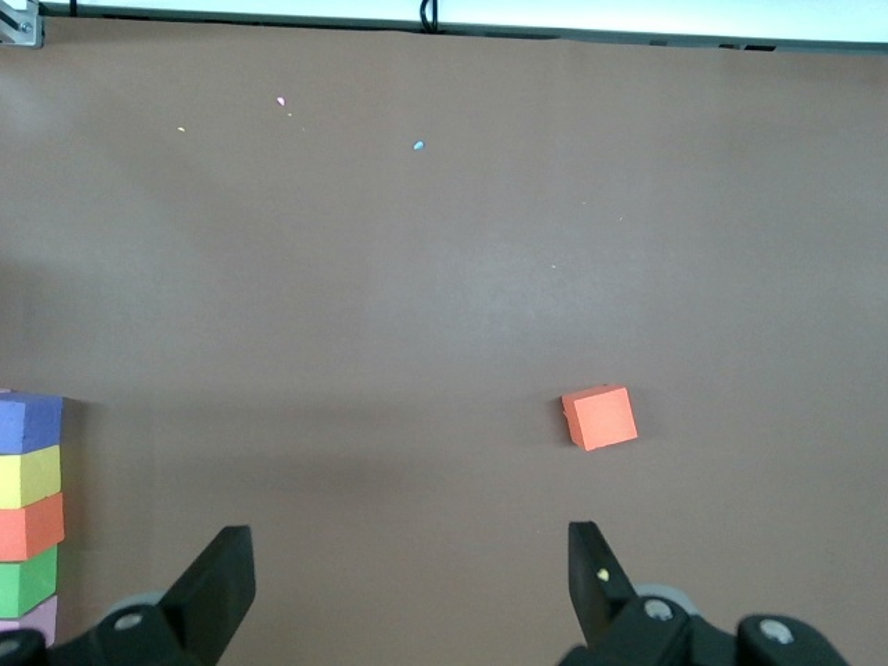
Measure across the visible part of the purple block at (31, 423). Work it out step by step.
Actual span ≈ 6.5 cm
Opposite edges: (31, 394), (31, 451)
Span in the image = 451 − 394 = 57 px
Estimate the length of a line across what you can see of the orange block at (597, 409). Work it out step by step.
Actual span ≈ 6.4 cm
Opposite edges: (593, 389), (606, 444)
Span in the image = √((606 − 593)² + (444 − 389)²) = 57 px
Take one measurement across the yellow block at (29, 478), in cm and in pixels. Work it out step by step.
Actual span ≈ 5.7 cm
Opposite edges: (25, 454), (34, 502)
Span in the image = √((34 − 25)² + (502 − 454)²) = 49 px
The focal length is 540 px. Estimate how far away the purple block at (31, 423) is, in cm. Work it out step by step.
Depth = focal length × actual span / span in the image = 540 × 6.5 / 57 = 61.6 cm
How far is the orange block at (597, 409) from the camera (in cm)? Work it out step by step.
Depth = focal length × actual span / span in the image = 540 × 6.4 / 57 = 60.6 cm
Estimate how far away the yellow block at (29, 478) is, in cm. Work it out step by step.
Depth = focal length × actual span / span in the image = 540 × 5.7 / 49 = 62.8 cm
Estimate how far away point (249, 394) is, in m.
0.655
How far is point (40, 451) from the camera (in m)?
0.619
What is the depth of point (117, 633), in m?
0.098
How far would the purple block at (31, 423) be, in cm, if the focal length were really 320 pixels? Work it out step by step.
Depth = focal length × actual span / span in the image = 320 × 6.5 / 57 = 36.5 cm
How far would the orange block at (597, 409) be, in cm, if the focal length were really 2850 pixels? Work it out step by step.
Depth = focal length × actual span / span in the image = 2850 × 6.4 / 57 = 320.0 cm
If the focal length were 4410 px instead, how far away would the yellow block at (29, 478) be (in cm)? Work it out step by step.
Depth = focal length × actual span / span in the image = 4410 × 5.7 / 49 = 513.0 cm
